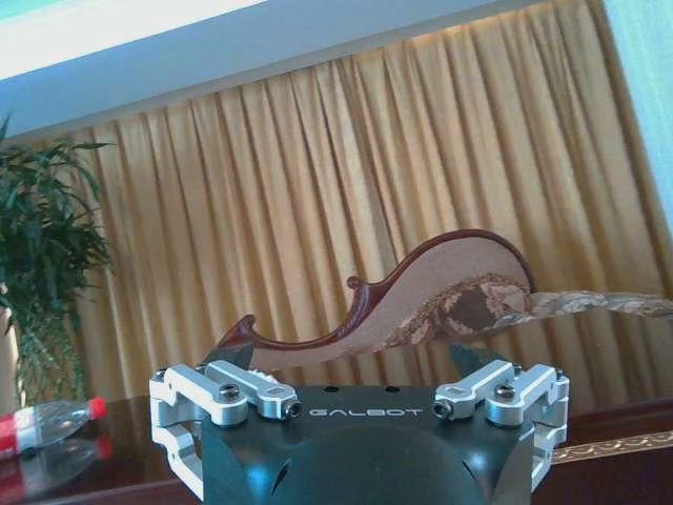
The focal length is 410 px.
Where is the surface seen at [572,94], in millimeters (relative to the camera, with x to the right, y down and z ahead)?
(1420, -954, 2423)

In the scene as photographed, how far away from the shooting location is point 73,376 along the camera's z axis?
6.735ft

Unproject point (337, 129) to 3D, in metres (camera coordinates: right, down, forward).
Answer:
(0.024, -0.765, 2.520)

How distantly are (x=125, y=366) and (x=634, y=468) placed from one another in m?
2.801

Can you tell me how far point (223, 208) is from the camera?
102.65 inches

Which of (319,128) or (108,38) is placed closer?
(108,38)

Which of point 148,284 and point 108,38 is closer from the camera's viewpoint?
point 108,38

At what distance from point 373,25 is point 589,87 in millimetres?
1333

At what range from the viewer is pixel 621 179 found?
2.350 meters

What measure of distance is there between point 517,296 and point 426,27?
69.09 inches

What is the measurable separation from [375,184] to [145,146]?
152.7cm

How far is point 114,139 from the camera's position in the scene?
2.692m

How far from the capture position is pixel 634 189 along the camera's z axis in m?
2.329

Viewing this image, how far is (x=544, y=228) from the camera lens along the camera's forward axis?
2.386 metres

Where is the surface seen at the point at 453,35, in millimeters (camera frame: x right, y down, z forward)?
(742, -1352, 2516)

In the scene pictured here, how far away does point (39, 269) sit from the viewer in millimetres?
1936

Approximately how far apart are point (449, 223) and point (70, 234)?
203.8 cm

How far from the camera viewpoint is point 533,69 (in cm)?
244.5

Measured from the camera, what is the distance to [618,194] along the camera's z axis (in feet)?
7.731

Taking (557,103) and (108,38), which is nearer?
(108,38)

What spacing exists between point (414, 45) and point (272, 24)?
0.993 m
